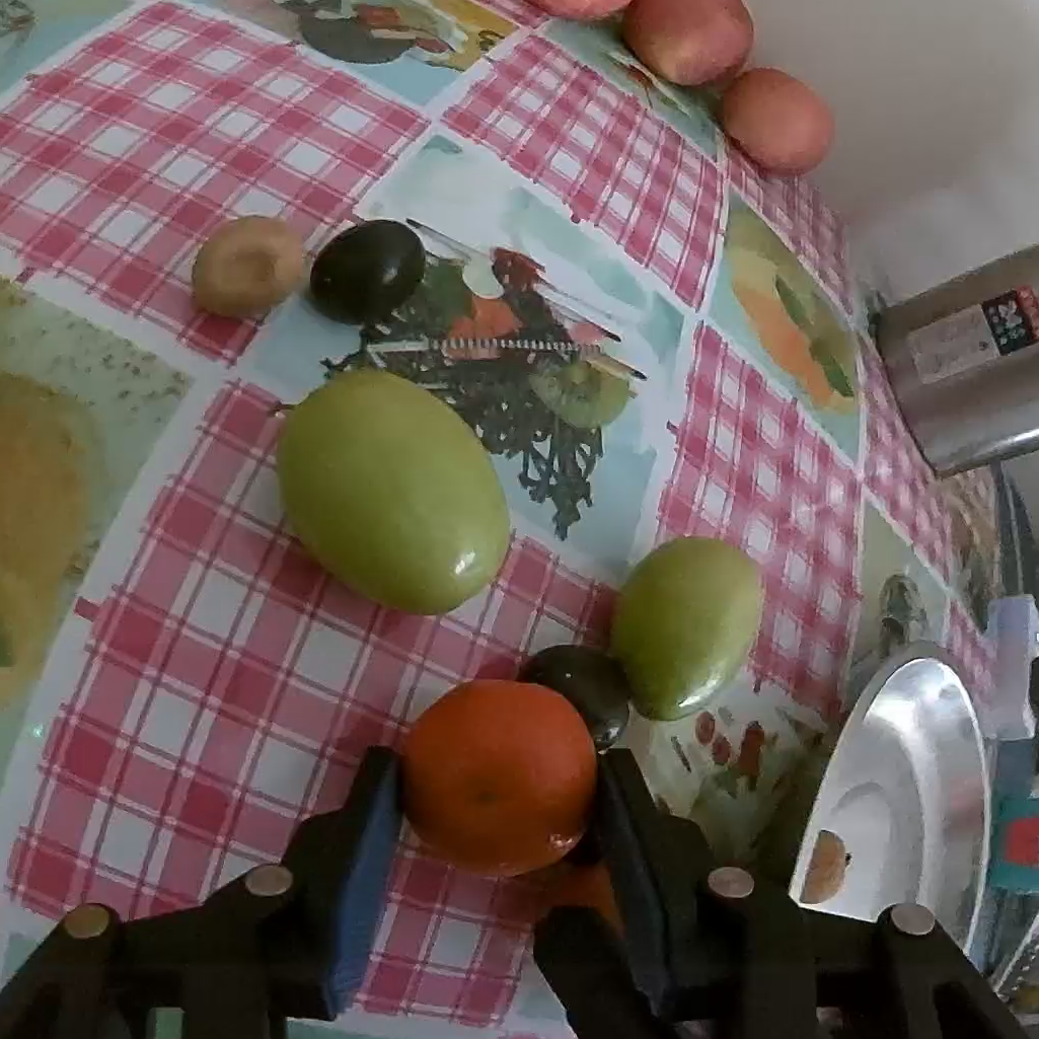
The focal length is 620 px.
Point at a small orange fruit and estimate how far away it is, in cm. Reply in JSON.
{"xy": [500, 761], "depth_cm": 10.8}
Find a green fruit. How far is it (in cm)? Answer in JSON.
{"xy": [392, 496], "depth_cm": 11.0}
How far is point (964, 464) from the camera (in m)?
0.330
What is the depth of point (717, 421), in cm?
21.0
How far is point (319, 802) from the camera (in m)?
0.126
